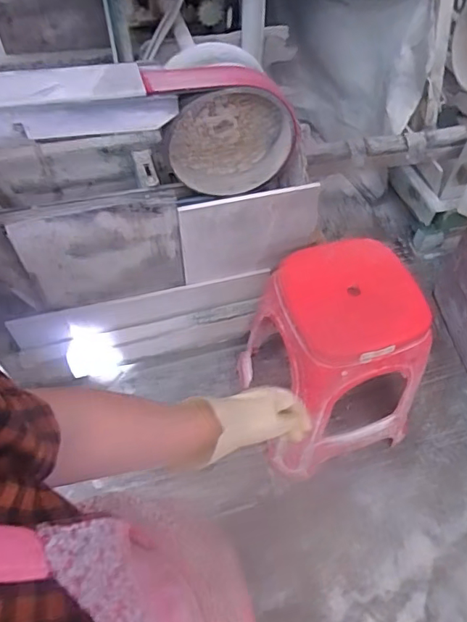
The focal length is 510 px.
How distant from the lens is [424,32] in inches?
59.81

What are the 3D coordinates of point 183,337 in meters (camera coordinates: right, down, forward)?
(-0.120, 0.064, 1.346)

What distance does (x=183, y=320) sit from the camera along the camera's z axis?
134.4 cm

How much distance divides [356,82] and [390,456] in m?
1.410

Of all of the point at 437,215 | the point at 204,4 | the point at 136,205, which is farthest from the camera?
the point at 437,215

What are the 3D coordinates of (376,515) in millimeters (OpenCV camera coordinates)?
(364, 506, 1264)

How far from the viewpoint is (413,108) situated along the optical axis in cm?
165.5

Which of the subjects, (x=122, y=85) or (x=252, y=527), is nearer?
(x=122, y=85)

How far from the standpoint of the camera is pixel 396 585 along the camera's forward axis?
112.3 cm

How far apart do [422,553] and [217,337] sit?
71.7cm

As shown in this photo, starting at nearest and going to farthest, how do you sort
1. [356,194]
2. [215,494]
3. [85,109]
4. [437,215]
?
[85,109] → [215,494] → [437,215] → [356,194]

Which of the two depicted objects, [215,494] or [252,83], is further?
[215,494]

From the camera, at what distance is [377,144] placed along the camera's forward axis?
1.572 m

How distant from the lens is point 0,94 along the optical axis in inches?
34.73

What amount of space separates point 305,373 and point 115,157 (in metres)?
0.725

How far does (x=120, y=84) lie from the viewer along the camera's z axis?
916 millimetres

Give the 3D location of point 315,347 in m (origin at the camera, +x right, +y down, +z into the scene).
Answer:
(0.167, 0.070, 0.996)

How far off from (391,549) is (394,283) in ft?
2.032

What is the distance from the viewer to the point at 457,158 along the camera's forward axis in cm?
156.7

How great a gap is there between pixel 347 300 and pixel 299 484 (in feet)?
1.706

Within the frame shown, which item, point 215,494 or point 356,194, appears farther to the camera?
point 356,194

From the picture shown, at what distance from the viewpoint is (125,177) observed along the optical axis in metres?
1.336

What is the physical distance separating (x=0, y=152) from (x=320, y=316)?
82.7 centimetres
